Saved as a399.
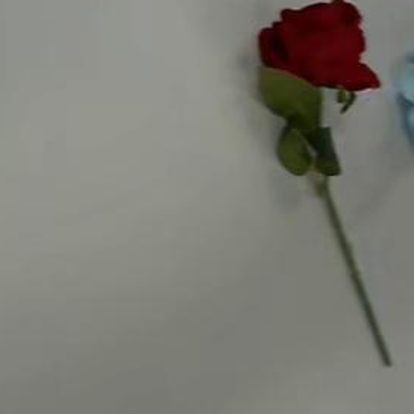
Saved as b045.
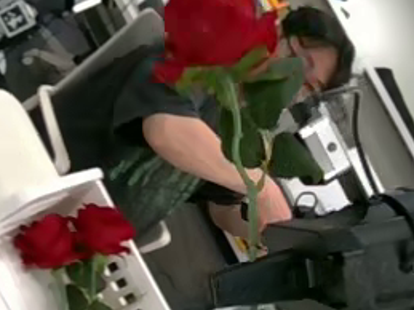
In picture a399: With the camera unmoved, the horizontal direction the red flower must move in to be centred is left.
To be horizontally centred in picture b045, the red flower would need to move right.
